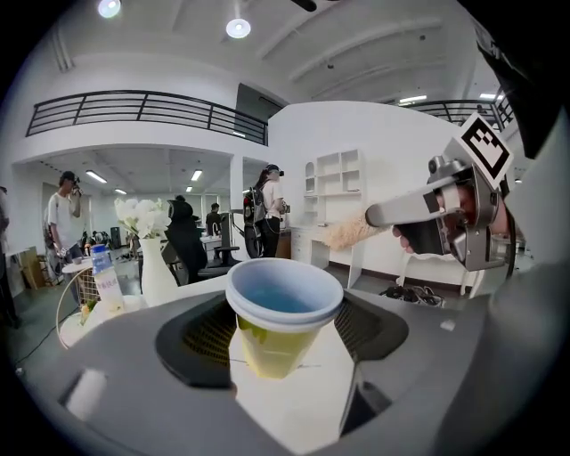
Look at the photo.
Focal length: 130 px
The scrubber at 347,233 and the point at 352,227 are 1.0 cm apart.
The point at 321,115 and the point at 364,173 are 150.7 cm apart.
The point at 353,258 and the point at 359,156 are 142.1 cm apart.
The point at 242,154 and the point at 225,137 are 53.9 cm apart.
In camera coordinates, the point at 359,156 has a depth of 163.4 cm.
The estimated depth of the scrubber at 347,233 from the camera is 15.8 cm.
